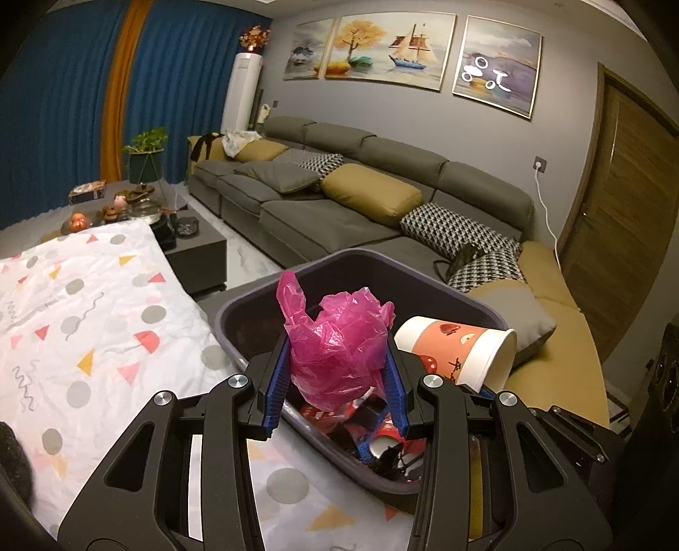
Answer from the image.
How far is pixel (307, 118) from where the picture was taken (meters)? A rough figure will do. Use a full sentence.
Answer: From the viewpoint of this photo, pixel (307, 118) is 2.30 m away.
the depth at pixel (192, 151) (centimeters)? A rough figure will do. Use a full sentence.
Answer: From the viewpoint of this photo, pixel (192, 151) is 205 cm away.
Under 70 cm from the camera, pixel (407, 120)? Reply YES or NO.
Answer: NO.
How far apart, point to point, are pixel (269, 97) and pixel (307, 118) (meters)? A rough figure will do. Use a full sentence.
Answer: Measured point to point, pixel (269, 97) and pixel (307, 118) are 0.81 m apart.
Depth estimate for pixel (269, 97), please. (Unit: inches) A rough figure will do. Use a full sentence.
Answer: The estimated depth of pixel (269, 97) from the camera is 101 in.
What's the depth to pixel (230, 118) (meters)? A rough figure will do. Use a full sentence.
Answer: Pixel (230, 118) lies at roughly 2.51 m from the camera.
